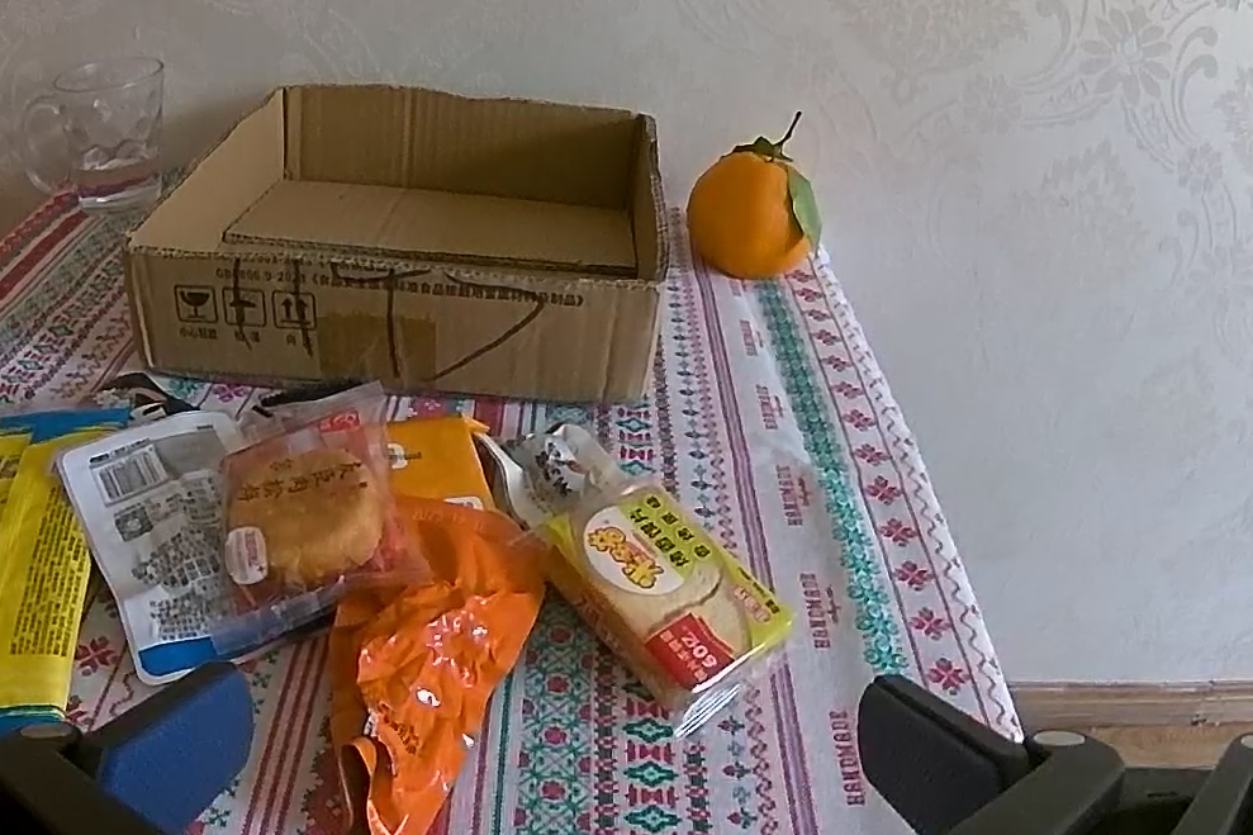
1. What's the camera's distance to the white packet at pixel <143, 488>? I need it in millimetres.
342 mm
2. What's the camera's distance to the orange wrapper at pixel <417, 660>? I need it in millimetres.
291 mm
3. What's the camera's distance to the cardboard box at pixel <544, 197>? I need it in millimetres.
630 mm
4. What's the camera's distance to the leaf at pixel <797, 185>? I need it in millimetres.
559 mm
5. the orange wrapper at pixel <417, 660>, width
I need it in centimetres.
5.7 cm
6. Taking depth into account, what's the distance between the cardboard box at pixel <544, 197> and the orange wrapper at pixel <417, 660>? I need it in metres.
0.419 m
